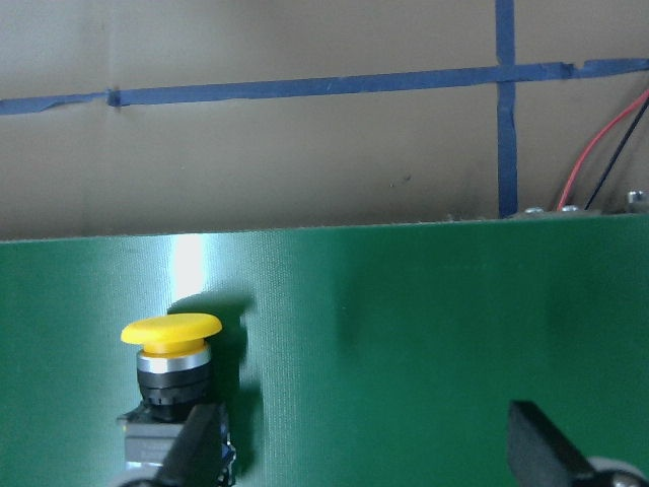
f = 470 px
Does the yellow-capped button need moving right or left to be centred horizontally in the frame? right
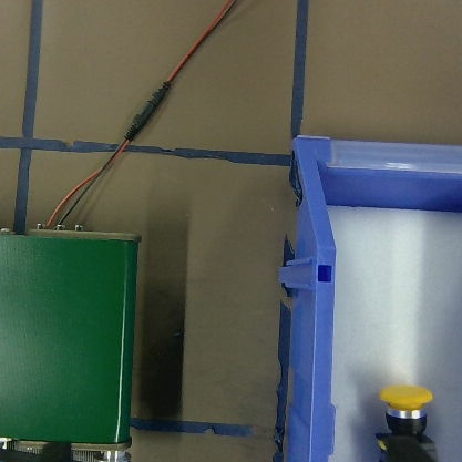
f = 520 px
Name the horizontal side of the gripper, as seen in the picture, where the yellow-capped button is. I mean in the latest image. right
